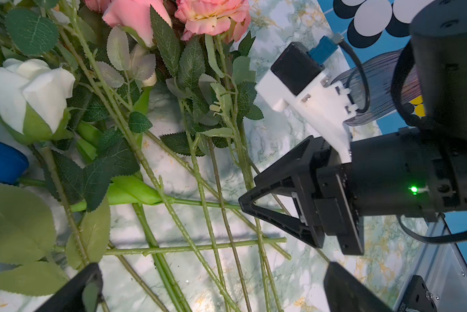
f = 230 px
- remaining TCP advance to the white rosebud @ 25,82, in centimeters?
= 10.4
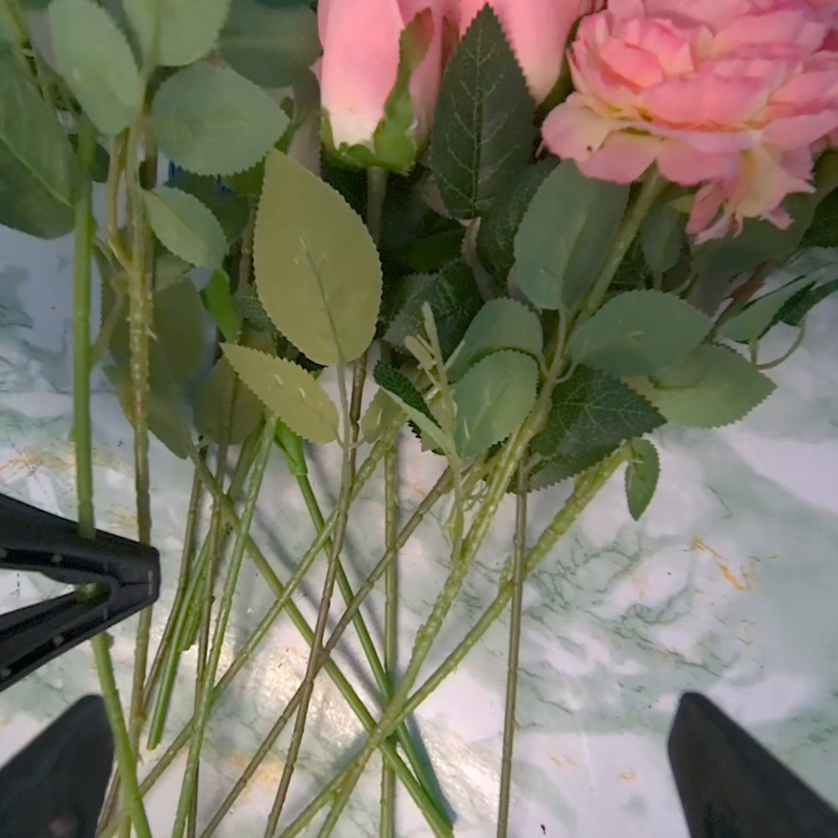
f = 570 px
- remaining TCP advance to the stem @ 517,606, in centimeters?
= 11.2
